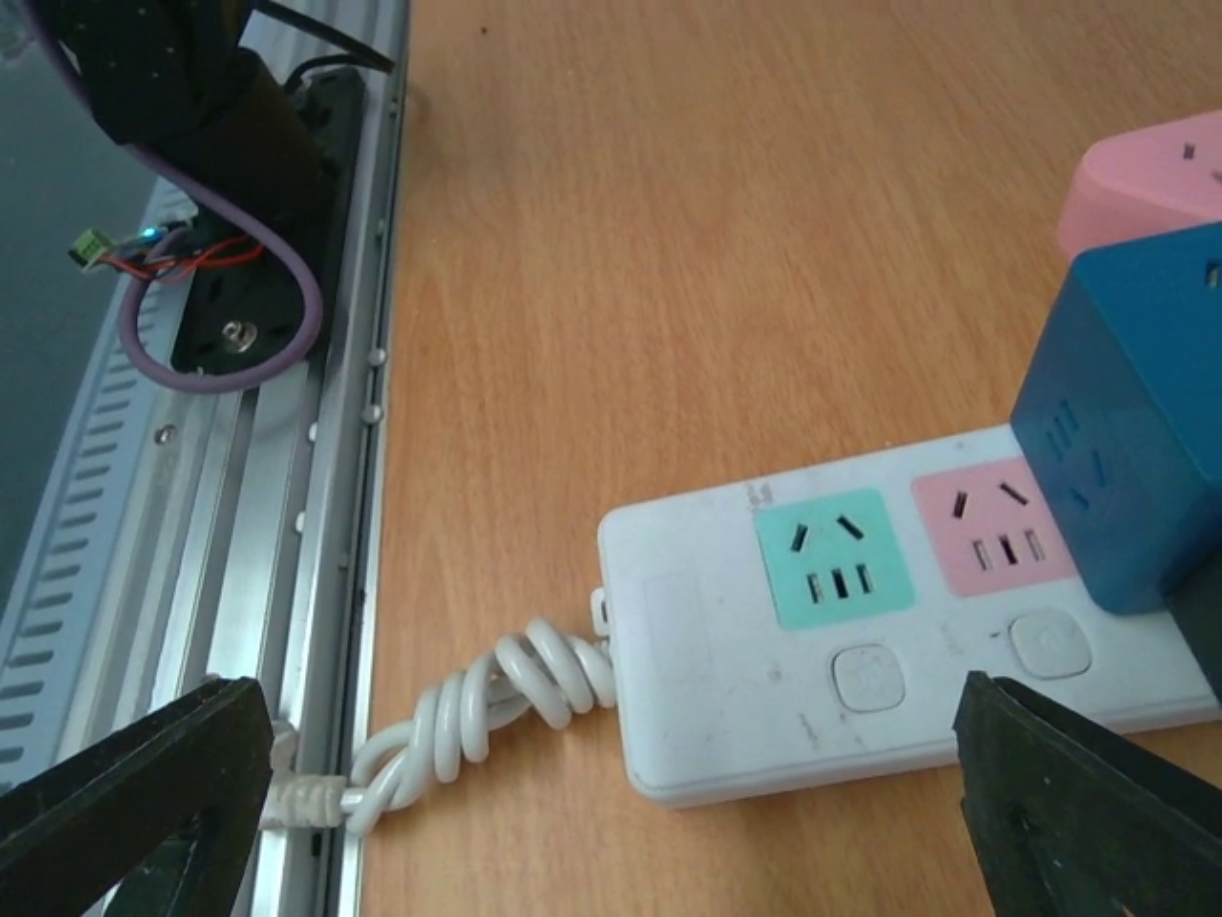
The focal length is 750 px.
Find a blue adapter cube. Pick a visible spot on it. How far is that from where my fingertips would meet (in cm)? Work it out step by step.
Where the fingertips would meet: pixel (610, 719), depth: about 9.5 cm
Blue adapter cube: pixel (1117, 409), depth: about 14.5 cm
Ahead = object depth - fingertip depth = 14.5 - 9.5 = 5.0 cm
Right of the fingertips: about 9.9 cm
Down from the fingertips: about -4.2 cm
Total distance = sqrt(ahead^2 + right^2 + down^2) = sqrt(5.0^2 + 9.9^2 + (-4.2)^2) = 11.9 cm
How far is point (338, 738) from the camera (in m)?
0.24
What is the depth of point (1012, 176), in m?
0.28
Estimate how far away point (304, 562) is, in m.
0.26
